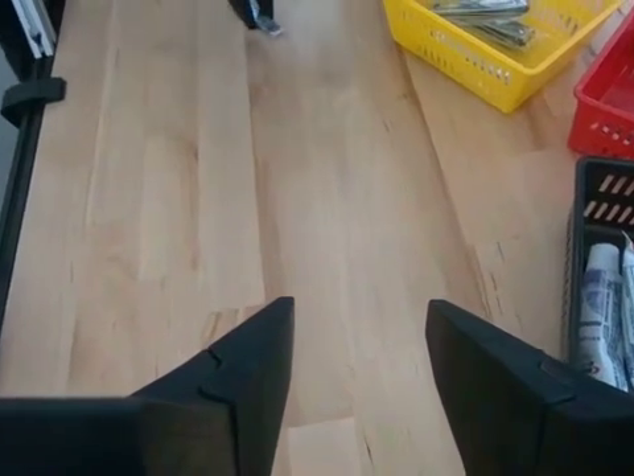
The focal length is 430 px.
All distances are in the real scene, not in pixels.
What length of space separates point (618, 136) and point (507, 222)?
8.2cm

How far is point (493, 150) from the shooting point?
31.2cm

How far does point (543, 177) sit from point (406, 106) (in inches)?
4.62

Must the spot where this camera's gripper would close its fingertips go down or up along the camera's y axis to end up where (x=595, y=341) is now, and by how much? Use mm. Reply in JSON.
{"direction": "down", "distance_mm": 36}

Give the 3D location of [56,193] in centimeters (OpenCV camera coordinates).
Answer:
(-21.5, -3.7, 35.9)

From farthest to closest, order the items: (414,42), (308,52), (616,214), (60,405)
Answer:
(308,52)
(414,42)
(616,214)
(60,405)

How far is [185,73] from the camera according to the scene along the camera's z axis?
1.305 ft

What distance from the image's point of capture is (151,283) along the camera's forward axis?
30.8cm

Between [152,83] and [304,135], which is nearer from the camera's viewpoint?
[304,135]

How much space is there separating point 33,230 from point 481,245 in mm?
341

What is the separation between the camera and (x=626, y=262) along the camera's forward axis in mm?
220

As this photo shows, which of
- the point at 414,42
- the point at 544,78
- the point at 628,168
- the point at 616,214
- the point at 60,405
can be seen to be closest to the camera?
the point at 60,405

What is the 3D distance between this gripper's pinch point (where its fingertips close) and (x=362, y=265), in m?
0.181

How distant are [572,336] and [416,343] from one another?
87 mm

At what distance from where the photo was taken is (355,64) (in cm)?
37.0

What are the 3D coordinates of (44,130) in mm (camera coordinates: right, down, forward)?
(-247, -98, 394)

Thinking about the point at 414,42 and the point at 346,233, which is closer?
the point at 346,233

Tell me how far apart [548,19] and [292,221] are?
10.47 inches

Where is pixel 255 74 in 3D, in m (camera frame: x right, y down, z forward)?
(-0.054, -0.145, 0.383)

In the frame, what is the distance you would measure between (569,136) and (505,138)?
0.043m

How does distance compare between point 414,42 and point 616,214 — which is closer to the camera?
point 616,214

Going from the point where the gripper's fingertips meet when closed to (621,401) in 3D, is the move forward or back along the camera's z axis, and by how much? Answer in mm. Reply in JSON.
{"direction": "back", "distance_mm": 51}

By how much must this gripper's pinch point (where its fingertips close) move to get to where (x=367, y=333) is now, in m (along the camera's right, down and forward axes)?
(0.018, 0.041, 0.160)

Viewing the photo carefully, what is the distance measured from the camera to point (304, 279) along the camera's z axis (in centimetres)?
29.1

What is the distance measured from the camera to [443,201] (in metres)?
0.300

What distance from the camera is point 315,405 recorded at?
0.255m

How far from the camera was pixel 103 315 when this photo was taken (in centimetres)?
30.3
